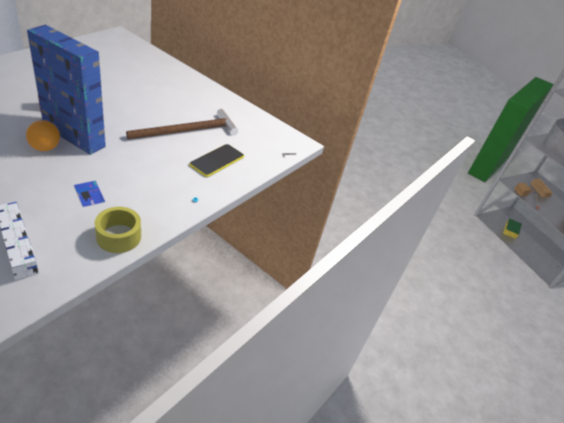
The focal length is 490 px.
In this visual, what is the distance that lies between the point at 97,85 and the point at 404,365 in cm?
158.3

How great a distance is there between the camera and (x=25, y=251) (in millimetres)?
941

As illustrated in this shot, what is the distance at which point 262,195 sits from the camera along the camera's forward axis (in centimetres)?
202.0

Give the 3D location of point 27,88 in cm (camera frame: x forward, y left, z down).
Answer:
(143.5, 77.9, -37.6)

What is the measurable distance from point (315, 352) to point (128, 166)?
0.665 metres

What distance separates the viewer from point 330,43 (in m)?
1.502

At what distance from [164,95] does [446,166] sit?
2.972ft

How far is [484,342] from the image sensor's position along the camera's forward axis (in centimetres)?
218.8

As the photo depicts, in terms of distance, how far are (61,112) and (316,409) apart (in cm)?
130.1

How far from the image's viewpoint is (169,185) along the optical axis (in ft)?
4.020

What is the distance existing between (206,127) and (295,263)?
2.775ft

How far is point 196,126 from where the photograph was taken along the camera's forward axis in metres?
1.411

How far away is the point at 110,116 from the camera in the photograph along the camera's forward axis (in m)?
1.405

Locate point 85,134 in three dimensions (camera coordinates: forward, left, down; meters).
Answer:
(1.221, 0.508, -0.198)

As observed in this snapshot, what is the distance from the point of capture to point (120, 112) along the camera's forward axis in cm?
143.0

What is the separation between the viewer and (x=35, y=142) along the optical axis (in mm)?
1188

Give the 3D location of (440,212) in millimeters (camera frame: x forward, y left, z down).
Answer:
(2814, -887, 7)

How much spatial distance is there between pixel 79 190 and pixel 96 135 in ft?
0.567

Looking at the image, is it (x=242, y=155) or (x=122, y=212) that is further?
(x=242, y=155)
